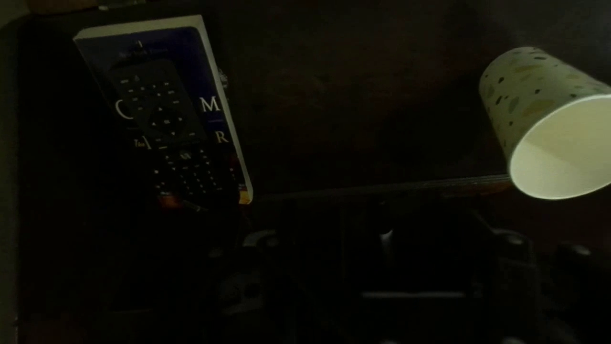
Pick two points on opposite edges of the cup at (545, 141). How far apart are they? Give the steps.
Real span ≈ 11.6 cm
Opposite edges: (545, 52), (545, 198)
Apparent span = 198 − 52 = 146 px
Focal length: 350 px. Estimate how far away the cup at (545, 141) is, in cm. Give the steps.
Depth = focal length × real span / apparent span = 350 × 11.6 / 146 = 27.8 cm
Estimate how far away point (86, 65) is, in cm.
29.3
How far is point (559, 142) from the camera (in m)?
0.277
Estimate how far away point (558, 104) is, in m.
0.217
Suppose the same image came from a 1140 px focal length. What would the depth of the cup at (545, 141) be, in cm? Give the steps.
Depth = focal length × real span / apparent span = 1140 × 11.6 / 146 = 90.6 cm
